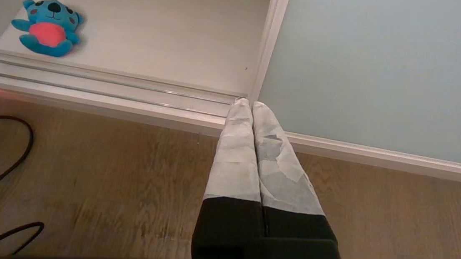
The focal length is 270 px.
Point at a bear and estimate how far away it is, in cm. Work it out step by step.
Location: (50, 26)
Opposite edges: (33, 51), (62, 3)
Apparent size = sqrt((62 - 33)^2 + (51 - 3)^2) = 56 px
True size: about 15.6 cm
Distance from the camera = focal length * true size / apparent size = 270 * 15.6 / 56 = 75.2 cm
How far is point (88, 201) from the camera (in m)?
0.671
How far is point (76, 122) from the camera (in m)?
0.760
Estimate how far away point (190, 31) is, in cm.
81.7
